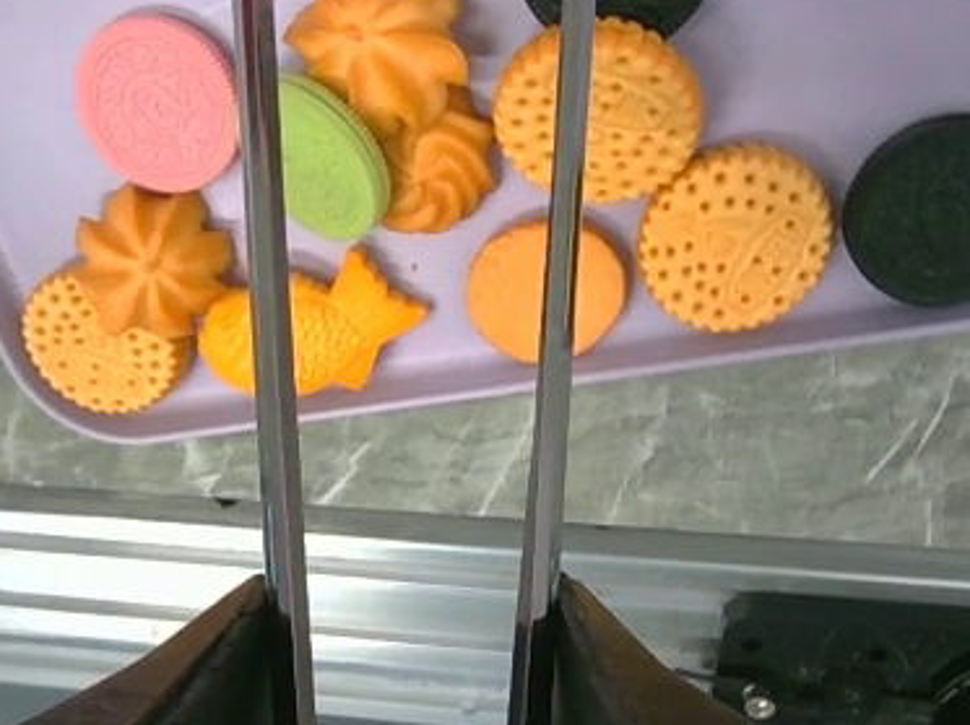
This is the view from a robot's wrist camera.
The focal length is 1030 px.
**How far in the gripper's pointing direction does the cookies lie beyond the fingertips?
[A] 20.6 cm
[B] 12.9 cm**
[B] 12.9 cm

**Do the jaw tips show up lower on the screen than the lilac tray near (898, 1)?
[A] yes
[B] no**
[A] yes

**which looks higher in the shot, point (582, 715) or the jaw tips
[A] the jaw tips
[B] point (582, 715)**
[A] the jaw tips

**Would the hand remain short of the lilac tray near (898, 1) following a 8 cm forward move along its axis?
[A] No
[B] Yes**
[B] Yes

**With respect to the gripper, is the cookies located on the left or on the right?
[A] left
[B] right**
[B] right

